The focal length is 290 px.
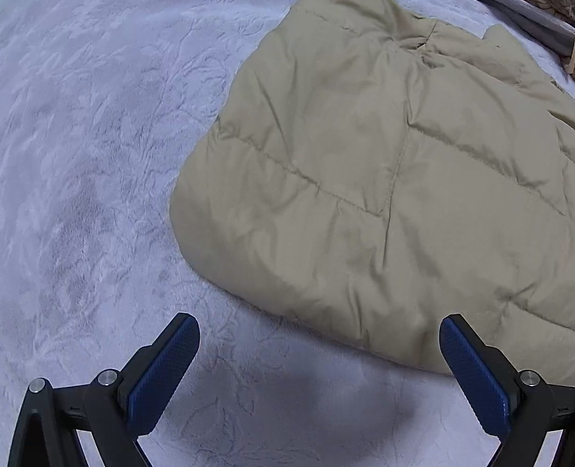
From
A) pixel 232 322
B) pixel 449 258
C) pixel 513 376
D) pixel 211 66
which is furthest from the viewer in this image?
pixel 211 66

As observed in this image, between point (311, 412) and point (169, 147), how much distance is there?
0.195 metres

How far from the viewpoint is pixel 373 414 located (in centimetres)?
15.9

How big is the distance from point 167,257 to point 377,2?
25.0cm

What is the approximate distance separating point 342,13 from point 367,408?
0.279 metres

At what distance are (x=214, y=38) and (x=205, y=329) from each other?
0.736 feet

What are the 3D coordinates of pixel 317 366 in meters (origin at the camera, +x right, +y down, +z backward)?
(0.017, 0.081, -0.164)

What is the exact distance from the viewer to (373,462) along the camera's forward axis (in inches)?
5.87

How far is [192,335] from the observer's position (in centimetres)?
10.7

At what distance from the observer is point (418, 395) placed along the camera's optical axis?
16.3 cm

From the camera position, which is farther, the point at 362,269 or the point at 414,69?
the point at 414,69

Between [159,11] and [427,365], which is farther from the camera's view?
[159,11]

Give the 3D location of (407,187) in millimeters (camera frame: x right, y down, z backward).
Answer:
(67, -26, -153)

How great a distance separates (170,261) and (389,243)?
12.8 centimetres

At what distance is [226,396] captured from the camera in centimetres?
15.6

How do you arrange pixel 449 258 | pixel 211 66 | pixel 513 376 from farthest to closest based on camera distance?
1. pixel 211 66
2. pixel 449 258
3. pixel 513 376

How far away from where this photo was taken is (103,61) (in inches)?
7.53

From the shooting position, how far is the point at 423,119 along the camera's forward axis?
0.163 meters

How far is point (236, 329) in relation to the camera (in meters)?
0.165

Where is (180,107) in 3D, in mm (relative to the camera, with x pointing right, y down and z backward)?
(-78, -89, -185)

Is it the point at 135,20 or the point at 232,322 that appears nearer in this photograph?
the point at 232,322

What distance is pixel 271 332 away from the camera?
16.7 cm
